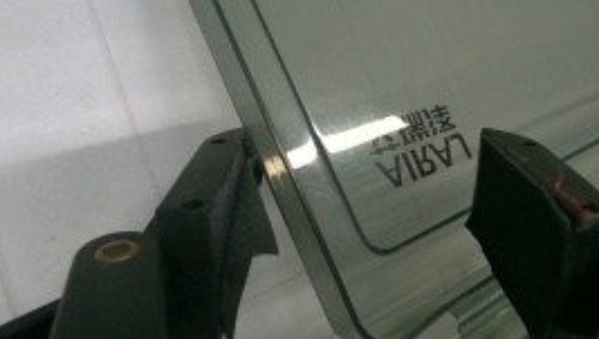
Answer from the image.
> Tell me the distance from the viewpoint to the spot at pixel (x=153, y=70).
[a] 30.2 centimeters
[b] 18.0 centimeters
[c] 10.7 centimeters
c
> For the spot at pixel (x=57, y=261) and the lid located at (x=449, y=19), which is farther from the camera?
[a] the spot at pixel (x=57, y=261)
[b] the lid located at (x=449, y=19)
b
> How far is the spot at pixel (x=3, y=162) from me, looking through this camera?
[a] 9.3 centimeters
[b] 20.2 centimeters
a
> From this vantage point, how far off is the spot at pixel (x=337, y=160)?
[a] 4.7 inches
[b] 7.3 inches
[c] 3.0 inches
a
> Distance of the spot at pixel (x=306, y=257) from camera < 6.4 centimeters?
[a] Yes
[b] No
b
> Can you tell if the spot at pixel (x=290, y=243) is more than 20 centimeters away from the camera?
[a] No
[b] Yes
a
